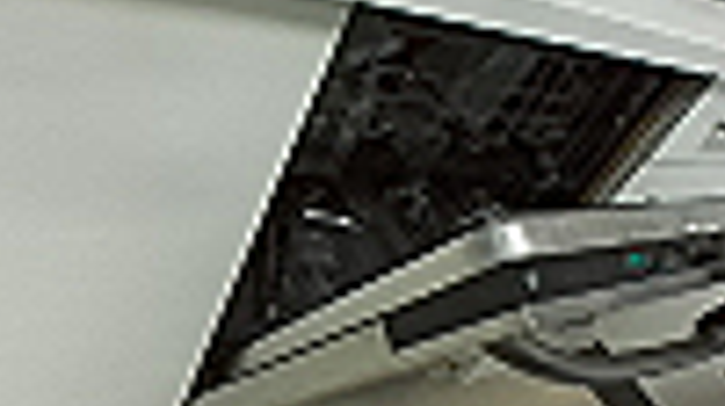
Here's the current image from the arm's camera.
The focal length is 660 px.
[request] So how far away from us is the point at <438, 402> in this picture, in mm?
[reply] 1447 millimetres
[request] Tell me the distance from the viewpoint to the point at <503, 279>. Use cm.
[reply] 48.7 centimetres
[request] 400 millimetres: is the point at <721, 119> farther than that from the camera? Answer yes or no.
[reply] yes
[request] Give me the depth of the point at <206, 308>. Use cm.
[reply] 73.2 centimetres
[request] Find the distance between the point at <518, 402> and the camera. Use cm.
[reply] 155.5 centimetres
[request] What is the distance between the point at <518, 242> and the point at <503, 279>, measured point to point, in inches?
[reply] 1.2 inches
